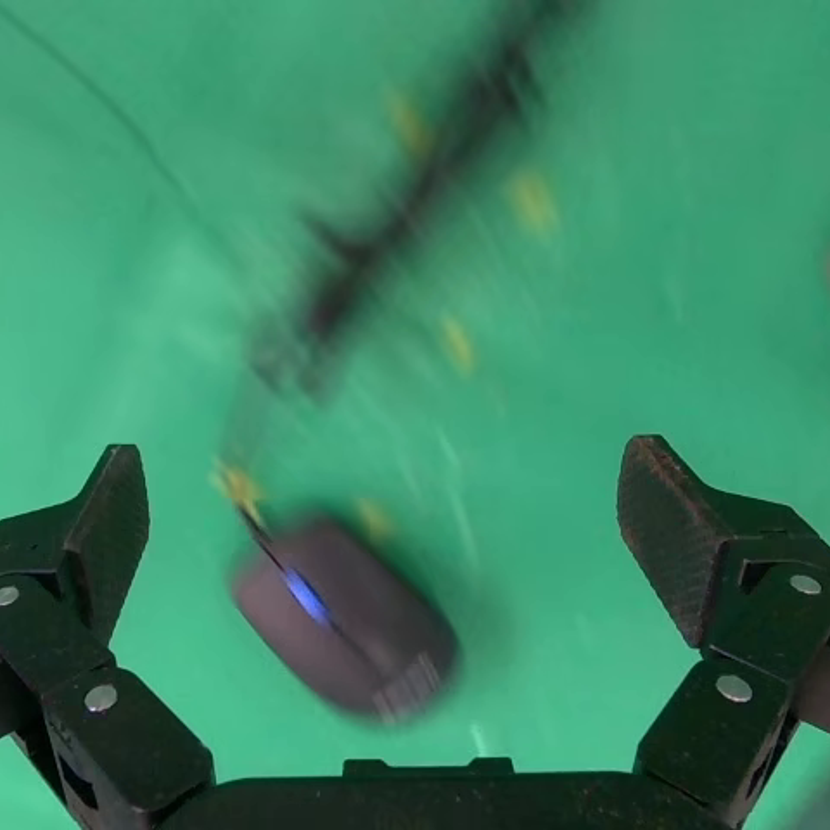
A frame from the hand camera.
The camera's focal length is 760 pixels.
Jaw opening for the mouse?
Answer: 63 millimeters
